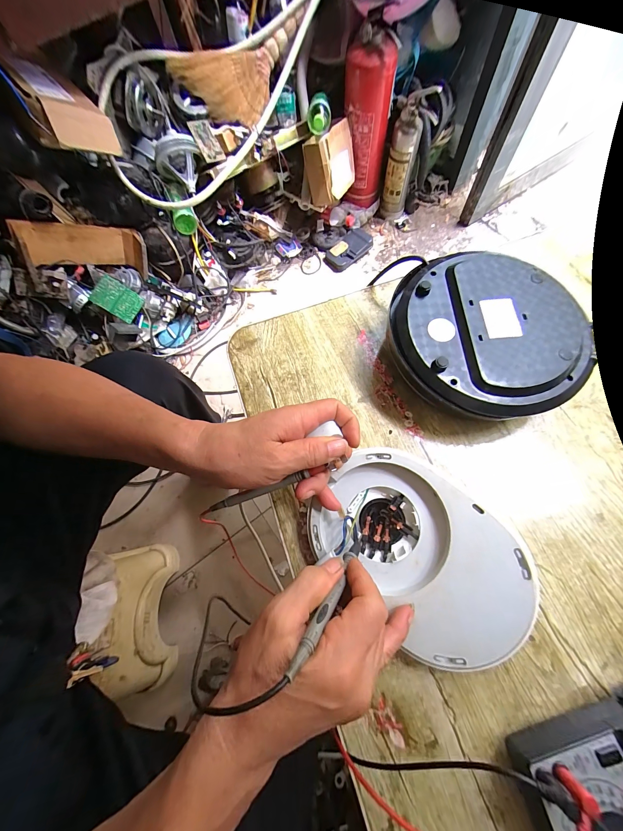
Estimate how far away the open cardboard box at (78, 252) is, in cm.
83.3
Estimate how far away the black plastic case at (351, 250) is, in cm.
105.9
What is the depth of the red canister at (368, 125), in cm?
94.5
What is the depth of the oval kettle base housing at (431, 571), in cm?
26.9
